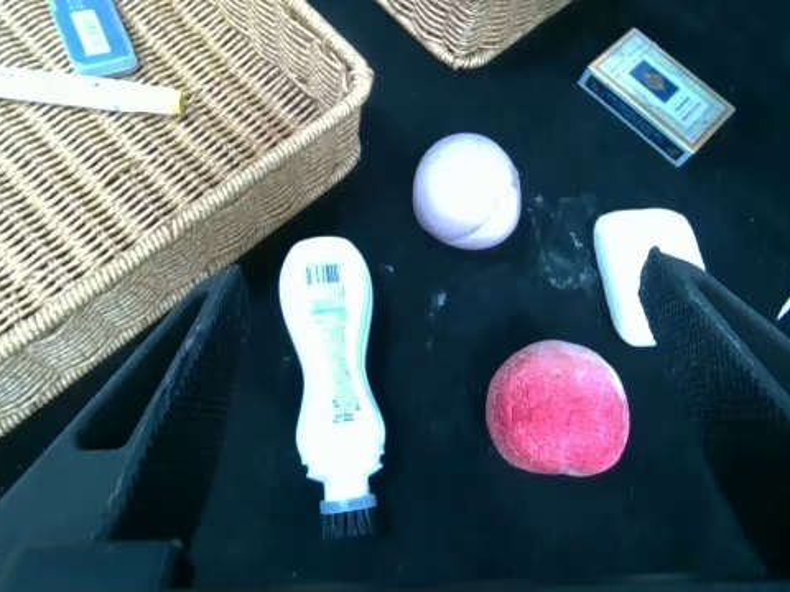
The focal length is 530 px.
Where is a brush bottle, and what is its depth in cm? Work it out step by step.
Location: (333, 370)
Endpoints: (320, 237), (344, 512)
Apparent span = sqrt((344 - 320)**2 + (512 - 237)**2) = 276 px
True span ~ 13.7 cm
Depth = focal length * true span / apparent span = 530 * 13.7 / 276 = 26.3 cm
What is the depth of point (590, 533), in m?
0.281
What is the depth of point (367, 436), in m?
0.249
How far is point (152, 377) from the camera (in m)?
0.086
